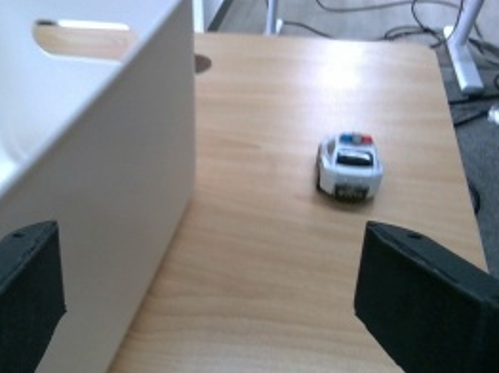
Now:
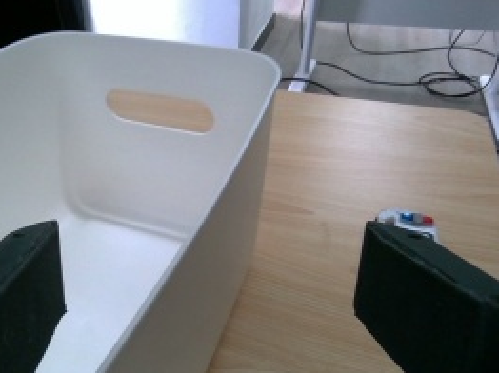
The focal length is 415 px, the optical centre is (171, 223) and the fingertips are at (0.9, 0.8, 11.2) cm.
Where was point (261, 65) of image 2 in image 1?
out of view
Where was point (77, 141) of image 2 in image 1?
[8, 84]
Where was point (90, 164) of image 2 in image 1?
[24, 108]
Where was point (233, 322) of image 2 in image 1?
[173, 253]
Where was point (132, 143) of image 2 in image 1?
[65, 81]
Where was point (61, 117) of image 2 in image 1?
out of view
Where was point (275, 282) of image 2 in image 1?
[218, 213]
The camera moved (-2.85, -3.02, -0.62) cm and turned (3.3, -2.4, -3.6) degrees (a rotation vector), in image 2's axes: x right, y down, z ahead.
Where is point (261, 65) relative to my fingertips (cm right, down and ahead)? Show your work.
Match in image 1: out of view, so can't triangulate
Estimated depth ≈ 24.6 cm
Right of the camera = (x − centre x) × depth / focal length = (261 − 171) × 24.6 / 415 = 5.3 cm
Down from the camera = (y − centre y) × depth / focal length = (65 − 223) × 24.6 / 415 = -9.4 cm
Offset = (right, down, depth) − fingertips = (5.3, -9.4, 24.6) − (0.9, 0.8, 11.2) = (4.4, -10.2, 13.4) cm
Between the fingers? no
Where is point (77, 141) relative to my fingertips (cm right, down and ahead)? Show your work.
Match in image 1: (8, 84)
Lens distortion: small
Corrected for the turn = (8, 84) rotated by (-3.3, 2.4, 3.6) degrees = (38, 103)
Disparity in x = 38 − 77 = -39 px
Pixels from centre = 38 − 171 = -133 px
Depth = (focal length × move right − pixels from centre × move ahead) / disparity = (415 × (-2.85) − (-133) × (-0.62)) / (-39) = (-1182.75 − 82.46) / (-39) = -1265.21 / (-39) = 32.4 cm
Right of the camera = (x − centre x) × depth / focal length = (77 − 171) × 32.4 / 415 = -7.3 cm
Down from the camera = (y − centre y) × depth / focal length = (141 − 223) × 32.4 / 415 = -6.4 cm
Offset = (right, down, depth) − fingertips = (-7.3, -6.4, 32.4) − (0.9, 0.8, 11.2) = (-8.2, -7.2, 21.2) cm
Between the fingers? no
